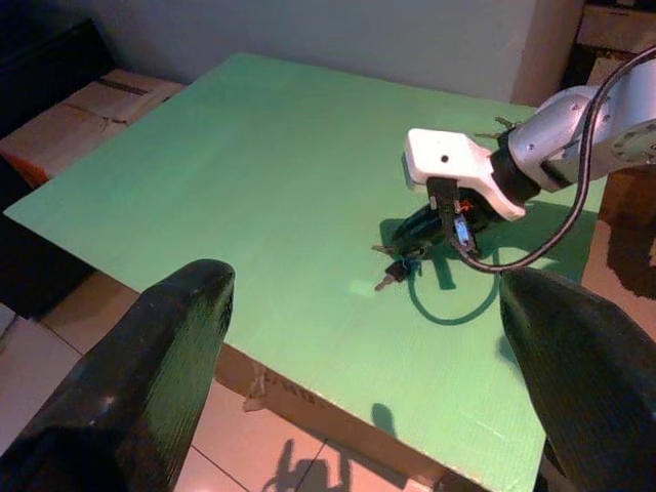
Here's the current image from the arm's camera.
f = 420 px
Need depth of point x=474, y=338 from the camera. [centimeters]
Answer: 35.5 cm, roughly.
How far is point x=230, y=189 from where the picture was taken, in centimeters?
Answer: Its depth is about 49.5 cm.
Less than 23 cm between the lens and point x=473, y=70?
Answer: No.
